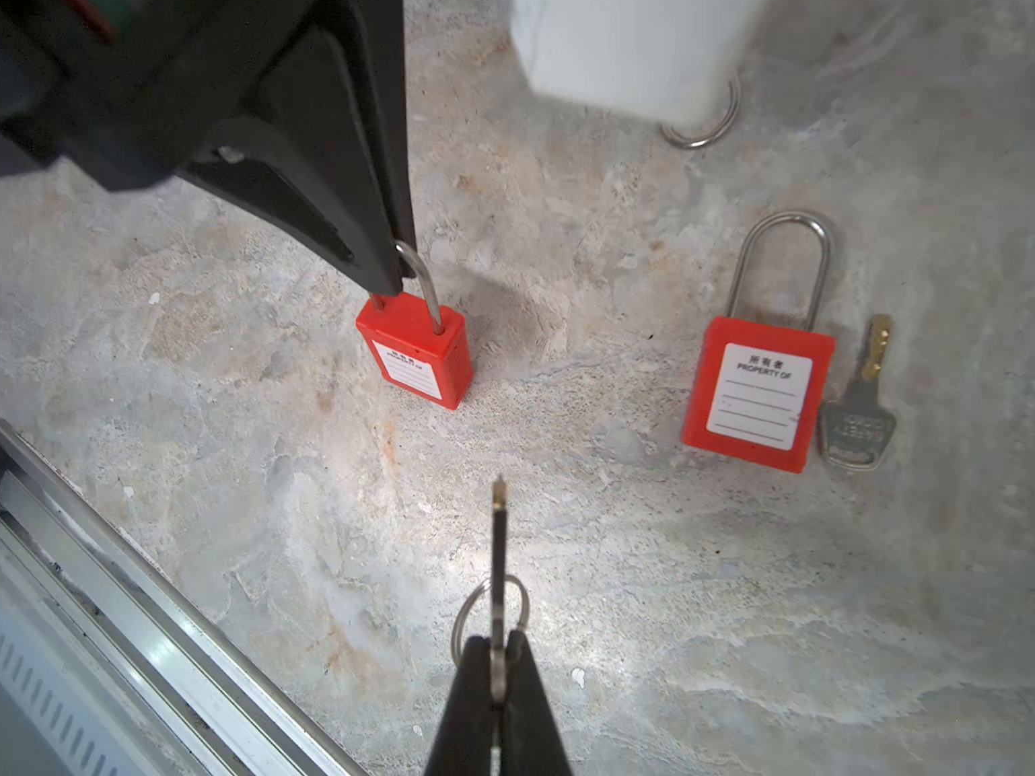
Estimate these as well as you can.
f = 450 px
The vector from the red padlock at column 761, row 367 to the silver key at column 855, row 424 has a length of 4.3 centimeters.
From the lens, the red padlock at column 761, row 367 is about 15.9 centimeters away.
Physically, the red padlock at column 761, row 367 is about 9.3 centimeters in length.
